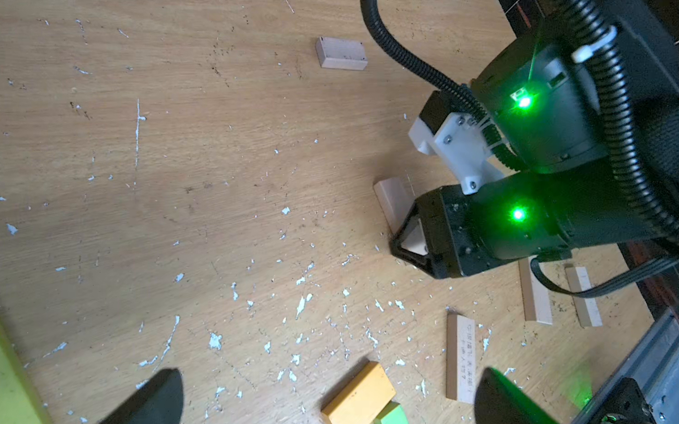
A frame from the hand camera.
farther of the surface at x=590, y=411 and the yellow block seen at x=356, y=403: the surface at x=590, y=411
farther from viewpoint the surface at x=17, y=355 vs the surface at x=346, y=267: the surface at x=346, y=267
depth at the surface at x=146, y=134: 24.6 cm
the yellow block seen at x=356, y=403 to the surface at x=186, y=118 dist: 26.8 cm
